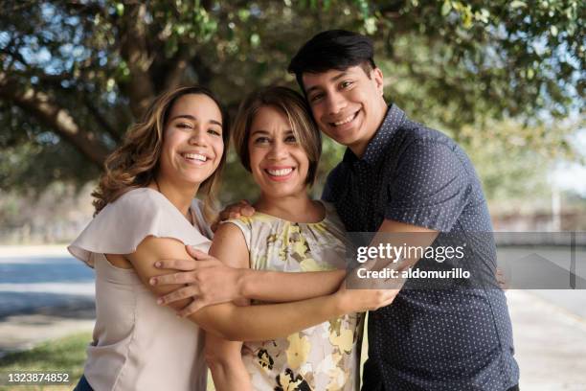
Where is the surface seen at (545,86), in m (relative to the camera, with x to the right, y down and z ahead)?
(3.30, -1.42, 7.79)

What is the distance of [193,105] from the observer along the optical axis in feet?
8.84

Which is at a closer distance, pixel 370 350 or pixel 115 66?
pixel 370 350

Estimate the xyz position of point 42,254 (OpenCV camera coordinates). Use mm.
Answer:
(-12939, 3043, 30766)

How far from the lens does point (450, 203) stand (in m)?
2.32

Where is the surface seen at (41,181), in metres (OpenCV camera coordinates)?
(-6.84, -0.38, 16.20)

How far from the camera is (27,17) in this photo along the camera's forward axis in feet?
22.0

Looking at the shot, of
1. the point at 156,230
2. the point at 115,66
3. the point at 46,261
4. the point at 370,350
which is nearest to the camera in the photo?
the point at 156,230

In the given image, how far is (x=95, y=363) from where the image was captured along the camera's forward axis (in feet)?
8.10

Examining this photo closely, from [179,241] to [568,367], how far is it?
6332 millimetres

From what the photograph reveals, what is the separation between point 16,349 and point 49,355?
2.92ft

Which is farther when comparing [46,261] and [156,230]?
[46,261]

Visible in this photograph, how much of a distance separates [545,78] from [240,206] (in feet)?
16.8

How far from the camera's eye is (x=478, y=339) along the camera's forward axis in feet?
8.00

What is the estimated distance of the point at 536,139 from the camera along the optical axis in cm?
1202

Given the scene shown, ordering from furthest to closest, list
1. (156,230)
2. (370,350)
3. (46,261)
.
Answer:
(46,261) > (370,350) > (156,230)

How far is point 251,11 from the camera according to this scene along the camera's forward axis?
899 cm

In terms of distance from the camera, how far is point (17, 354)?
7.75 m

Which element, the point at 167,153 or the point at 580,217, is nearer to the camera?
the point at 167,153

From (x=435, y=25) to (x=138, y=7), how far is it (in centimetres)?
286

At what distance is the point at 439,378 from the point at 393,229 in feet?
2.21

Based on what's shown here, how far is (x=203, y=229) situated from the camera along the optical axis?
292 centimetres

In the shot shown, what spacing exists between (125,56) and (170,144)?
4.75m
